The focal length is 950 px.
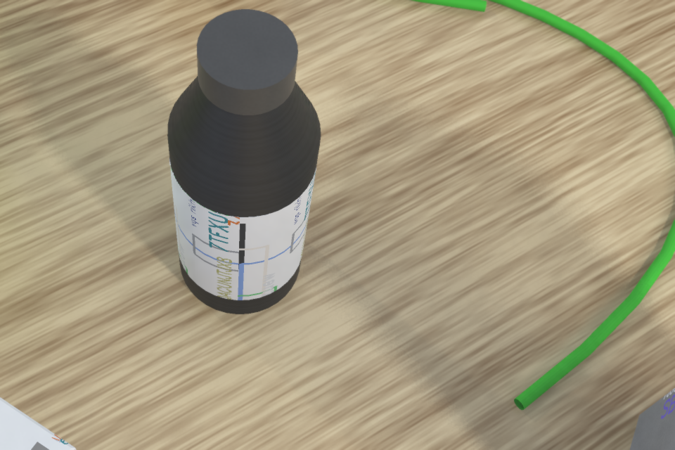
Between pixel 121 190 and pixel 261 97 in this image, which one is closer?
pixel 261 97

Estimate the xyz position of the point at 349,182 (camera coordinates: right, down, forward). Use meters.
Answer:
(0.006, -0.019, 0.431)

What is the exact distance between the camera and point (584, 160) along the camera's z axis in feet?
1.476

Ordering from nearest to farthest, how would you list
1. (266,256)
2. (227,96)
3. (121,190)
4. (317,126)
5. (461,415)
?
(227,96), (317,126), (266,256), (461,415), (121,190)

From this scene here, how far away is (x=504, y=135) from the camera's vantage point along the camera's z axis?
0.452m

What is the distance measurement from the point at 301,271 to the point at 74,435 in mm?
114

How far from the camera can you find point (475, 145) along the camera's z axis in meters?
0.447

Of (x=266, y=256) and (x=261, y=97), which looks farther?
(x=266, y=256)

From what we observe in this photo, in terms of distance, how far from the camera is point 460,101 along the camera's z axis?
45.8 cm

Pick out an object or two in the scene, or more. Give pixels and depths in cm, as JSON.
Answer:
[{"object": "bottle", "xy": [242, 164], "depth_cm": 30.0}]

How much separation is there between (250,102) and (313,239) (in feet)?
0.466

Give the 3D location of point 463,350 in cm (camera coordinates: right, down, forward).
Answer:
(5.3, 5.3, 39.8)

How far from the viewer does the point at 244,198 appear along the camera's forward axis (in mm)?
309

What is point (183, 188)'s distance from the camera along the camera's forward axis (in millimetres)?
321

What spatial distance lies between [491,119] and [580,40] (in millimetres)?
71

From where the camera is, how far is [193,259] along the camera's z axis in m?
0.364

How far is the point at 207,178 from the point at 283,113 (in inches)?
1.32

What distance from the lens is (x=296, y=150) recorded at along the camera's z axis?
30.7 cm
